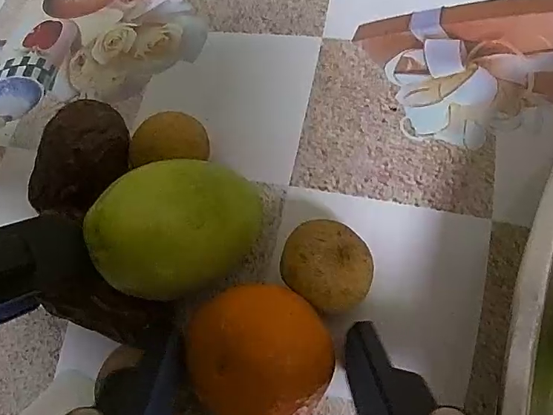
After a quarter turn counterclockwise, is the dark brown fruit at pixel column 82, row 154 above or below the orange at pixel column 260, row 348?
below
If the dark brown fruit at pixel column 82, row 154 tows the green fruit at pixel column 173, row 224 behind it, which way is the pair heading in the image, right or left?
left
Measuring distance in pixels from the image's bottom edge, which of the orange at pixel column 260, row 348 or the dark brown fruit at pixel column 82, row 154 is closer?
the orange
Which direction, left or right, is a sideways-moving arm going if it passes over the green fruit at pixel column 173, row 224 before the orange at pixel column 260, row 348?
right
